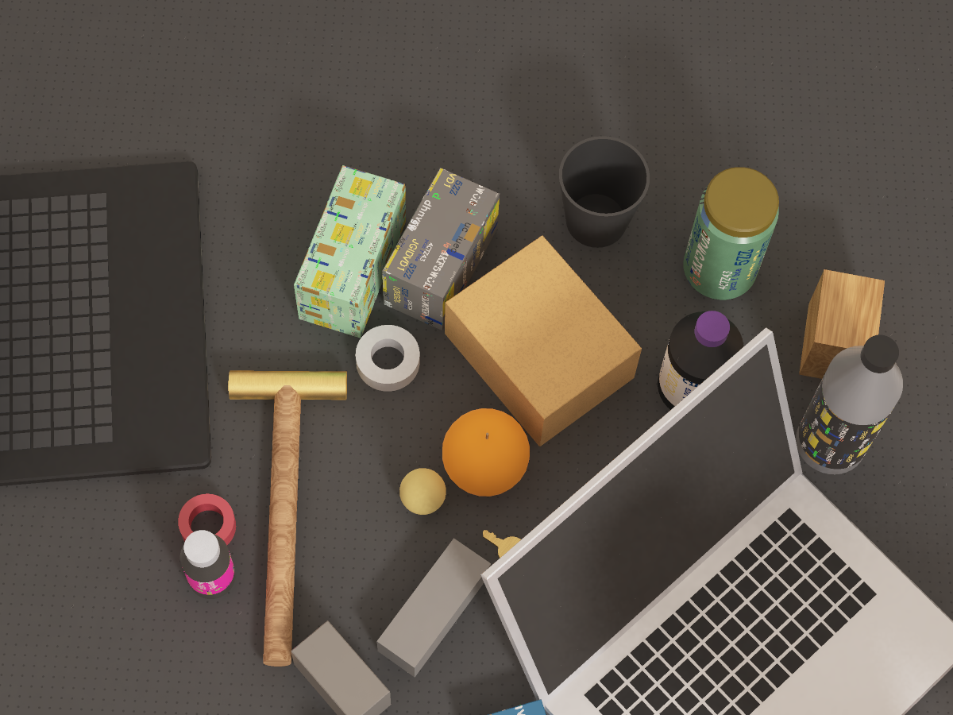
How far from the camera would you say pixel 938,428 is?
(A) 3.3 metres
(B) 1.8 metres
B
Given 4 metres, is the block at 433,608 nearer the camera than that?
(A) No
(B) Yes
B
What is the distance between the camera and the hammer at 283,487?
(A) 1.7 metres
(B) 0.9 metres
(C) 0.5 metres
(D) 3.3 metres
A
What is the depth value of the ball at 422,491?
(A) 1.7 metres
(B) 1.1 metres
A
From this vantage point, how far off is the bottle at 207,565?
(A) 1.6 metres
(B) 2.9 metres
A
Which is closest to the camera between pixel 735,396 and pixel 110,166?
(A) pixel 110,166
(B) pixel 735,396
B
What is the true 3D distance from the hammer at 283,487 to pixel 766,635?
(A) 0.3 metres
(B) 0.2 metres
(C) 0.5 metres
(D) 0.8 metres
C
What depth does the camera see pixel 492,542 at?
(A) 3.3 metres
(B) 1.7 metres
B
